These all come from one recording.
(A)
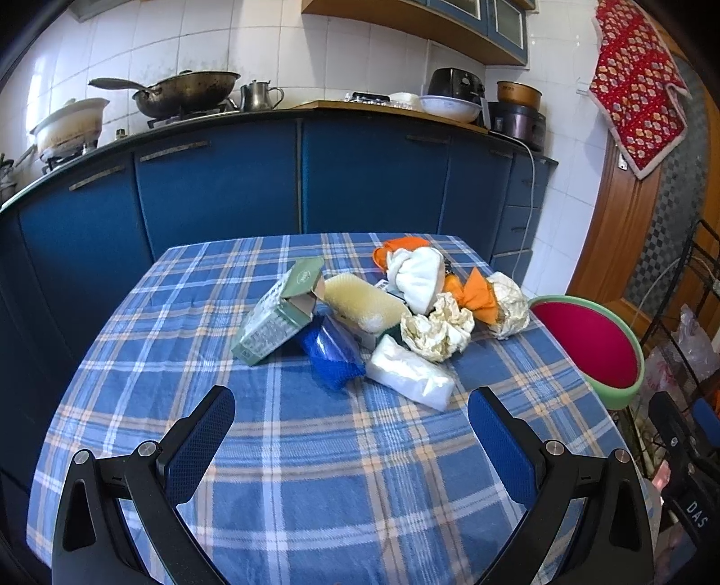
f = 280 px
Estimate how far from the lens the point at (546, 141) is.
about 96.5 centimetres
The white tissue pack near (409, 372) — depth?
about 20.2 centimetres
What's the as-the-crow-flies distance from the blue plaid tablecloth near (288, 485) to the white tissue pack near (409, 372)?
about 12.0 centimetres
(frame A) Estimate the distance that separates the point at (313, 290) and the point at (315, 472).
about 12.5 centimetres
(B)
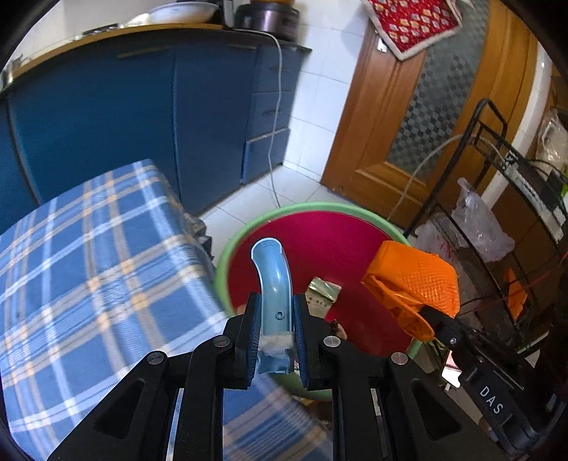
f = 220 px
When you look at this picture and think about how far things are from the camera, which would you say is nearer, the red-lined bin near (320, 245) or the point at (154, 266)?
the point at (154, 266)
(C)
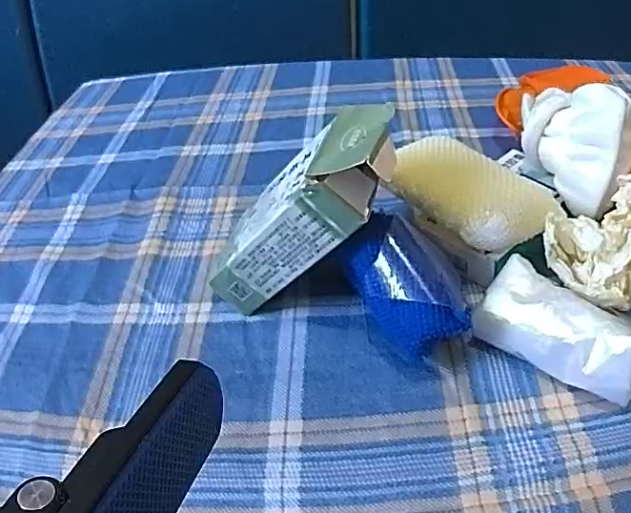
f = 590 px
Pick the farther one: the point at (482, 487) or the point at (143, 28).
the point at (143, 28)
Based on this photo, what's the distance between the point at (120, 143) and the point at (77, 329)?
about 19.0 centimetres
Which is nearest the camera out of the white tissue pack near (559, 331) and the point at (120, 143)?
the white tissue pack near (559, 331)
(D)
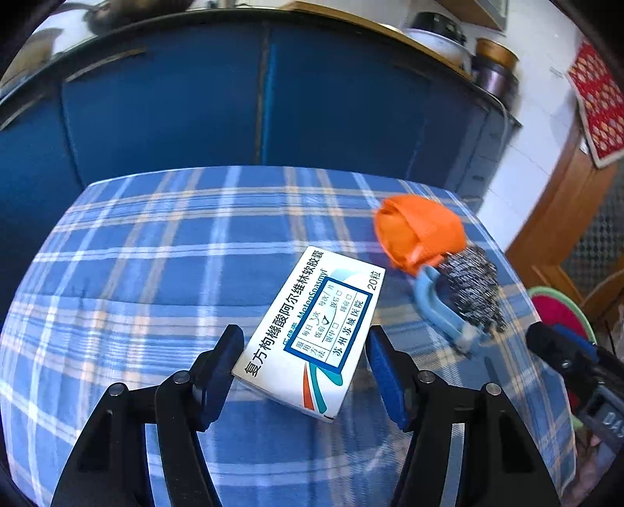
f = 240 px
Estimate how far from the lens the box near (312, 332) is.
about 11.0 centimetres
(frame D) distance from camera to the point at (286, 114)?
about 40.2 centimetres
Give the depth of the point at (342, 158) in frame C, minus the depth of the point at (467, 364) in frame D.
8.4 centimetres
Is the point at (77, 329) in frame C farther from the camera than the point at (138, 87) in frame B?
no
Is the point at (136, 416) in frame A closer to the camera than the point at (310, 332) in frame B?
no
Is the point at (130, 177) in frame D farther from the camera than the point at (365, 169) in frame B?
no
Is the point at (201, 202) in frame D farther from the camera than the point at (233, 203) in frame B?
no
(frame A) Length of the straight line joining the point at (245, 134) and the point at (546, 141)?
about 139.0 centimetres
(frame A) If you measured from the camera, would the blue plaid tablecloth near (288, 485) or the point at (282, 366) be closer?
the blue plaid tablecloth near (288, 485)
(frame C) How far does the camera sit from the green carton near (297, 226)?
about 22.8 centimetres
